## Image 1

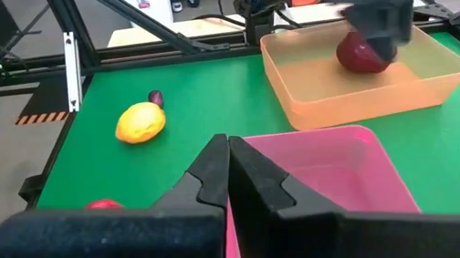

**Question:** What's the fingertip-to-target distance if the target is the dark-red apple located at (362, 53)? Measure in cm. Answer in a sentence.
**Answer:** The dark-red apple located at (362, 53) is 44.2 centimetres away.

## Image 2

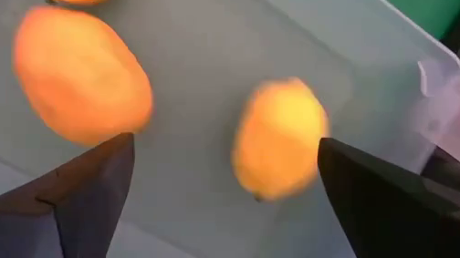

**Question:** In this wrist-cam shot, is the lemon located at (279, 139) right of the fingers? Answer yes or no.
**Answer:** yes

